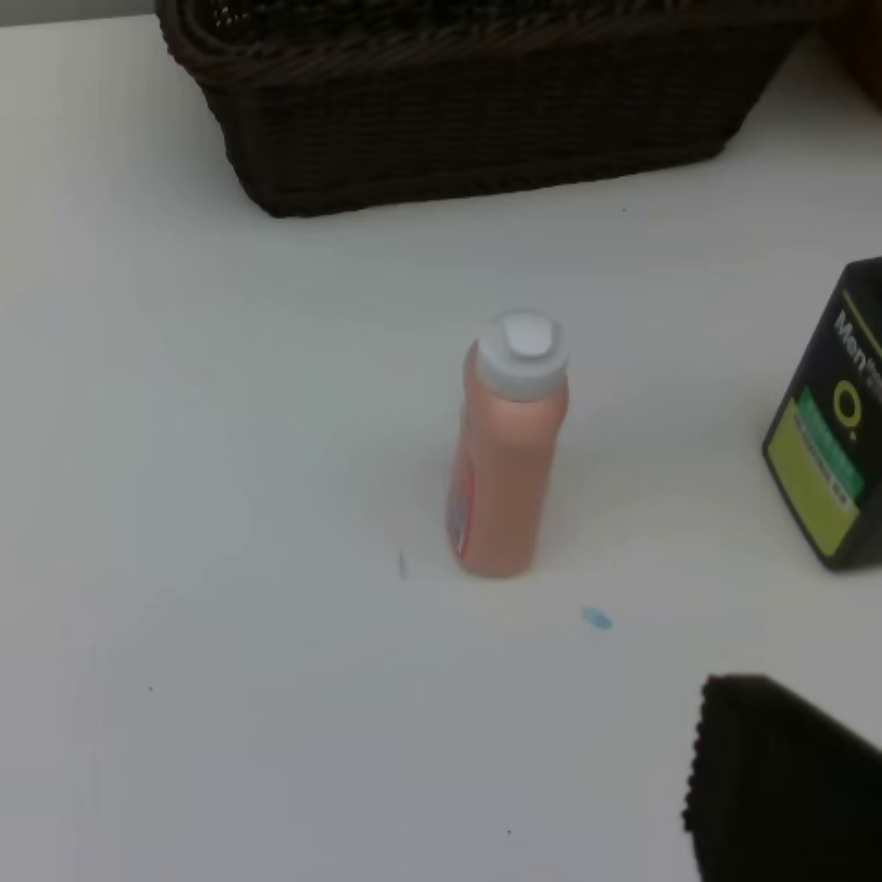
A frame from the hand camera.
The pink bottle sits 0.358 m from the camera.
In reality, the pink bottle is 0.032 m wide.
